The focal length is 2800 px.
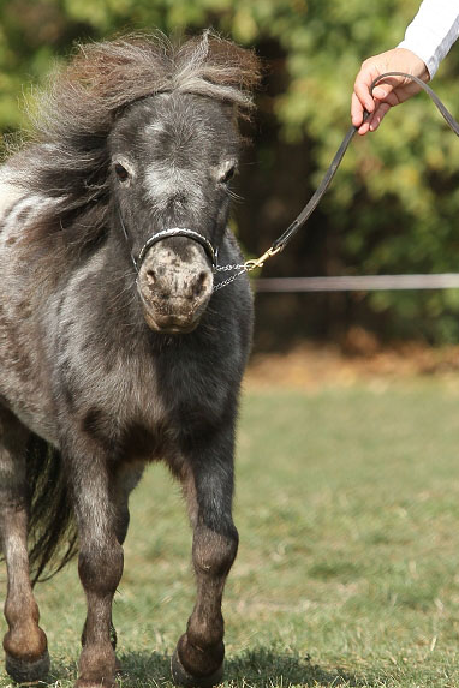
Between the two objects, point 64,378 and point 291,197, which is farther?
point 291,197

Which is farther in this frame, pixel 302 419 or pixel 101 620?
pixel 302 419

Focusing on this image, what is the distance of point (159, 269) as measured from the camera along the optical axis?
8.58m

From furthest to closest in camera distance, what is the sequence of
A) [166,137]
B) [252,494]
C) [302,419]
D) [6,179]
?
[302,419]
[252,494]
[6,179]
[166,137]

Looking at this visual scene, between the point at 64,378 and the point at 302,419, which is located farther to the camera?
the point at 302,419

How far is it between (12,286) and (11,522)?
116 cm

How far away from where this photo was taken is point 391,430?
26.6 metres

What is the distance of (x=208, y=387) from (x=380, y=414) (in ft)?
65.8

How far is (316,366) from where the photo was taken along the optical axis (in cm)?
4150

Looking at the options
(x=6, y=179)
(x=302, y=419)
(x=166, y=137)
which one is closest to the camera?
(x=166, y=137)

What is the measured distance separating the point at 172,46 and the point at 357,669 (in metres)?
2.49

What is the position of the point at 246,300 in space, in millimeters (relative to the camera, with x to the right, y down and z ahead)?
(66, -163, 10552)

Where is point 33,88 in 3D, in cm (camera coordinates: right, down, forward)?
(-82, -106, 1165)

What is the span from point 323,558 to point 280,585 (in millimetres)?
915

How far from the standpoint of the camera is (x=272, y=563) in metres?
15.4

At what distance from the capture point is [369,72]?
8.82 metres

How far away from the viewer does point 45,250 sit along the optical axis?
10777 millimetres

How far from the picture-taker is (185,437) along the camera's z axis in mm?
9582

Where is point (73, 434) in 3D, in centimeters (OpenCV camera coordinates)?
(-54, 31, 973)

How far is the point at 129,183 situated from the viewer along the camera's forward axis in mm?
9506

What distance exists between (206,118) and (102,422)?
1.10m

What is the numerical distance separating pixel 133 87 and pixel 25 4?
31453 mm

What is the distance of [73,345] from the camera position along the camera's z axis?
32.3ft
